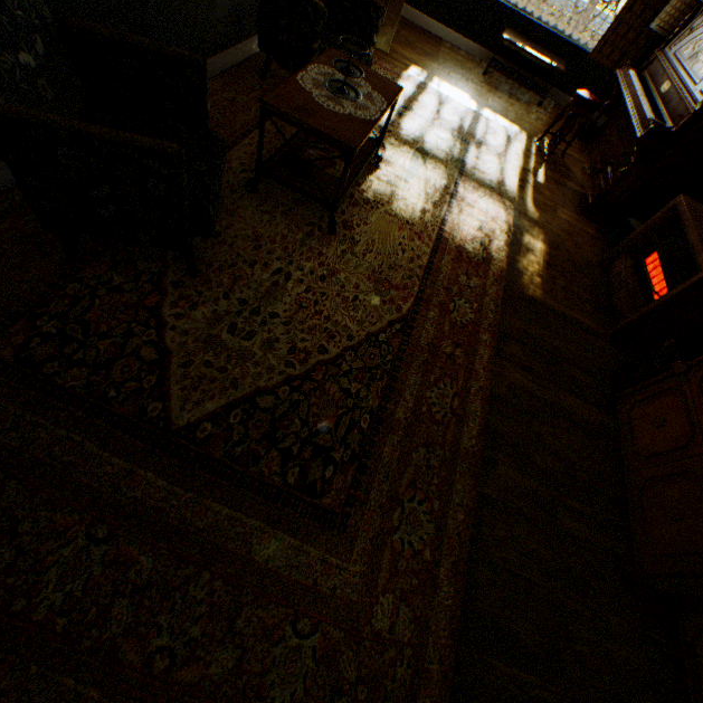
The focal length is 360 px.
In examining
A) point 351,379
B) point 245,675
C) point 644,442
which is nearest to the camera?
point 245,675

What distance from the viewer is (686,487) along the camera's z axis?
2112 millimetres

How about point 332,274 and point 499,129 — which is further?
point 499,129

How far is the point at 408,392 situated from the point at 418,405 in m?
0.10

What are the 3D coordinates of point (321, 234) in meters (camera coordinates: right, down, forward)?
(-0.24, -0.95, 2.90)

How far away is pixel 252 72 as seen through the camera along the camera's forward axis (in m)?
3.87

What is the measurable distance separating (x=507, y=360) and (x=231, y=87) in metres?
3.72

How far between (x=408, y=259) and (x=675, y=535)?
8.27 ft

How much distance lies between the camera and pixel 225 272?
95.1 inches

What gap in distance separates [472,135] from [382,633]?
17.7 feet

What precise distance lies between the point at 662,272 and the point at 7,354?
477cm

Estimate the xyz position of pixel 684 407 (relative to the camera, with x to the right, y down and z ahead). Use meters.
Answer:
(2.19, 0.37, 2.33)

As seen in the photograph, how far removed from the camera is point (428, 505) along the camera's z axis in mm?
2014

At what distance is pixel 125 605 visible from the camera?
143cm

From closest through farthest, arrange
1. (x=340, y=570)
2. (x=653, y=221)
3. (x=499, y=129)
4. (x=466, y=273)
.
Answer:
(x=340, y=570), (x=466, y=273), (x=653, y=221), (x=499, y=129)

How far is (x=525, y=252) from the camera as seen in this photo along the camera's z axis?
3.75 meters

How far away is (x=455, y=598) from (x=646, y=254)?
3842 mm

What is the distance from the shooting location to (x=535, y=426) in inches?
102

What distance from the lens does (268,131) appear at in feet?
11.1

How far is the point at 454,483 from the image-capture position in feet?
7.01

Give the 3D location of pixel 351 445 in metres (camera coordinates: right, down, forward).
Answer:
(0.00, 0.54, 2.06)

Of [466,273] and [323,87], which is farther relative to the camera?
[466,273]

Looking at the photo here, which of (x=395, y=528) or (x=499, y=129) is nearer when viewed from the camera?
(x=395, y=528)
